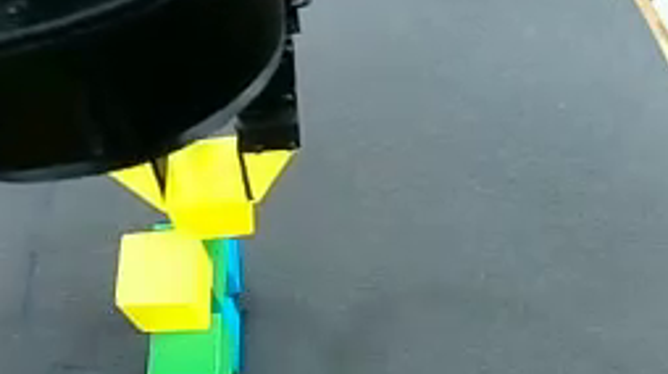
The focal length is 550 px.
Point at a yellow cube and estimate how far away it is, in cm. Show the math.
Pixel: (164, 275)
Endpoints: (164, 233), (164, 330)
Apparent size = 330 - 233 = 97 px
Actual size: about 3.7 cm
Distance = focal length * actual size / apparent size = 550 * 3.7 / 97 = 21.0 cm
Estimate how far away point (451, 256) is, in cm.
29.1
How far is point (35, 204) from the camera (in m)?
0.33
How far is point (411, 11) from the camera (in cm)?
38.2
